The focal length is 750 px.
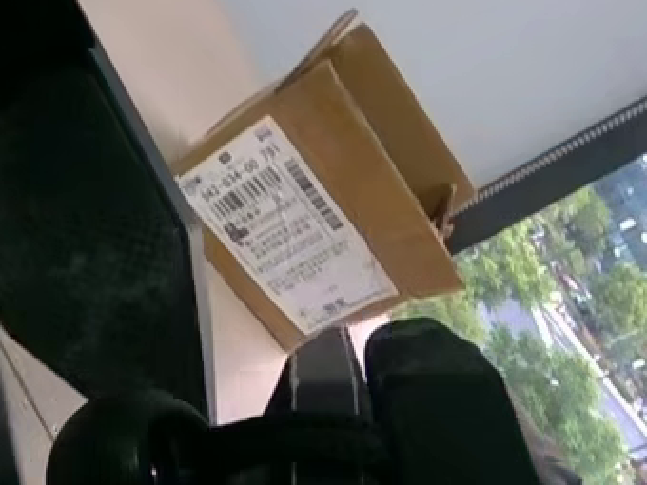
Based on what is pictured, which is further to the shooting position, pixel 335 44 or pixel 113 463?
pixel 335 44

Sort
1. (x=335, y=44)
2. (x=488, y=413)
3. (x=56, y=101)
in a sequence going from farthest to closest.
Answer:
(x=335, y=44)
(x=56, y=101)
(x=488, y=413)

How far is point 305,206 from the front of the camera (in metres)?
0.357

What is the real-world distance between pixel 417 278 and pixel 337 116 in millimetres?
85

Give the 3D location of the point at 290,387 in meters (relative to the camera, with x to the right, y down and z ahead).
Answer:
(-0.003, 0.015, 0.076)

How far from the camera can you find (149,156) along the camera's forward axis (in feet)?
0.320

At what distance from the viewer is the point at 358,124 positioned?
1.088 ft

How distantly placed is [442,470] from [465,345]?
21 mm

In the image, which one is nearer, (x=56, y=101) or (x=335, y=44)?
(x=56, y=101)

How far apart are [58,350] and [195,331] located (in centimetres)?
1.9

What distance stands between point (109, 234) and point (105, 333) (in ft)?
0.044

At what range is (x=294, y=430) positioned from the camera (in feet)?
0.213

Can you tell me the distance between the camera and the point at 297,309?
1.261ft

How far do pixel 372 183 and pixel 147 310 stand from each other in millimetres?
251

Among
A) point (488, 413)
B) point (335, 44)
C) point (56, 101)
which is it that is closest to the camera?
point (488, 413)

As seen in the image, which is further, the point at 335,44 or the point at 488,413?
the point at 335,44

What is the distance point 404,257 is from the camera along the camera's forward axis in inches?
14.01

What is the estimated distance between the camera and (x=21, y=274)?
10.0 cm

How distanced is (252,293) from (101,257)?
0.949 feet

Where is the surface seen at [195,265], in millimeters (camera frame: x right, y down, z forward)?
(-17, 3, 98)

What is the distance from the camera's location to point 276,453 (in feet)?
0.210

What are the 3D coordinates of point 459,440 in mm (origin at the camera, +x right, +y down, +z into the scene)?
(11, 17, 63)

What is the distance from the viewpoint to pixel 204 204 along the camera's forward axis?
36.7 centimetres
